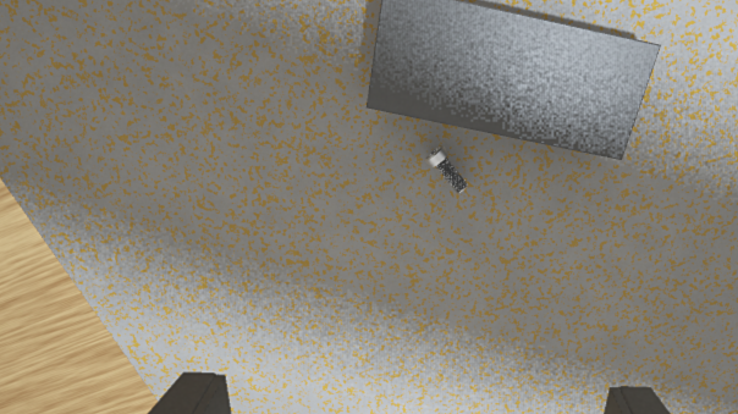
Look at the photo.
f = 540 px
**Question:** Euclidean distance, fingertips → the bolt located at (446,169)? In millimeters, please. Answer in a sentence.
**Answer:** The straight-line distance between the gripper tips and the bolt located at (446,169) is 258 millimeters.

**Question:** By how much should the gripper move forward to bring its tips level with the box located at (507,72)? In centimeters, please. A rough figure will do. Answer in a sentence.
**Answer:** Ignoring sideways offset, the box located at (507,72) is ahead of the fingertips along the gripper's pointing direction by 23 centimeters.

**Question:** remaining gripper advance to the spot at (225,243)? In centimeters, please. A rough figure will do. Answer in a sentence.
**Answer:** In the pointing direction, the distance still to close between the jaws and the spot at (225,243) is 27 centimeters.

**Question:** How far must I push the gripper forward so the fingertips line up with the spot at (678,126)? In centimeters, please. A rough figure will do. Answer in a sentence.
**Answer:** The fingertips would come level with the spot at (678,126) after a forward move of 27 centimeters.

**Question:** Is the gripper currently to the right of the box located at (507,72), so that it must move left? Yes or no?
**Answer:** no

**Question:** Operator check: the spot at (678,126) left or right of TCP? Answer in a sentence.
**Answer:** The spot at (678,126) lies to the gripper's right.

